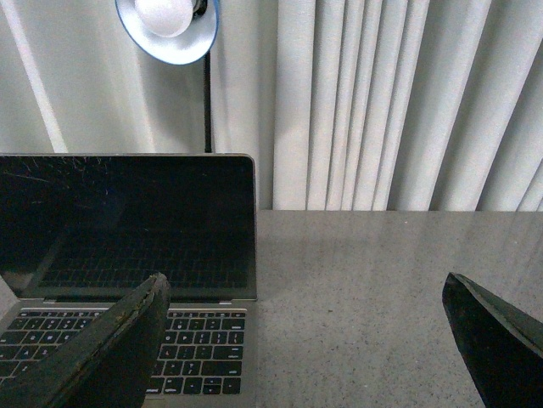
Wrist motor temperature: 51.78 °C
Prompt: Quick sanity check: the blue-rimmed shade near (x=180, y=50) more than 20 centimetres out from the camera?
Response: Yes.

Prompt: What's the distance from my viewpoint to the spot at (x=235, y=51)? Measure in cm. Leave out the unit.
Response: 48.0

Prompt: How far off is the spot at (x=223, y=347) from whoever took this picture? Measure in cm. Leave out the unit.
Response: 36.9

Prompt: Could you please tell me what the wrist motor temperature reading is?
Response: The wrist motor temperature reading is 51.78 °C.

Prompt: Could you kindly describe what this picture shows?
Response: An open laptop with a dark screen and black keys sits on a speckled grey tabletop in front of pale curtains, with a white bulb in a blue-rimmed lamp above and two dark gripper fingers in the foreground.

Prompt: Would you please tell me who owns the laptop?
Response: I'm sorry, but I can't tell who owns it from the photo.

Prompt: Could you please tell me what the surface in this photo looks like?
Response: It is a flat, speckled grey surface.

